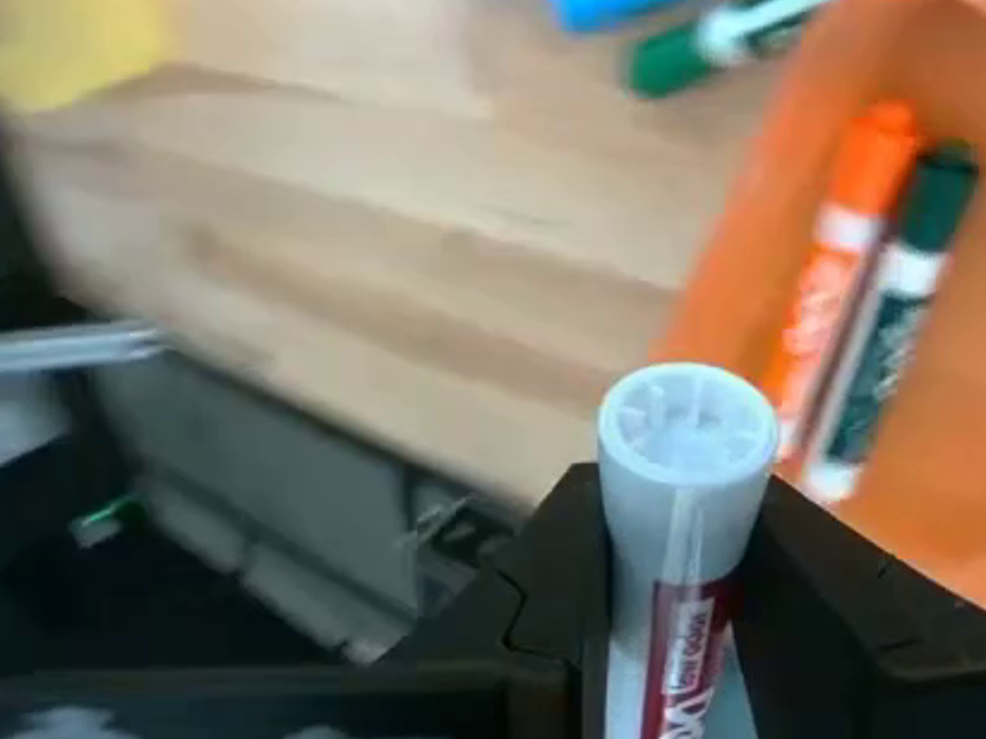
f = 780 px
Question: Reading the photo left to right like a line of English text, do you come to the green marker @ (x=879, y=353) after or before the photo's centre?
(A) after
(B) before
Answer: (A)

Question: Between the green marker @ (x=879, y=353) and the image centre, which has the smaller pixel x-coordinate, the object or the centre?
(A) the object
(B) the centre
Answer: (B)

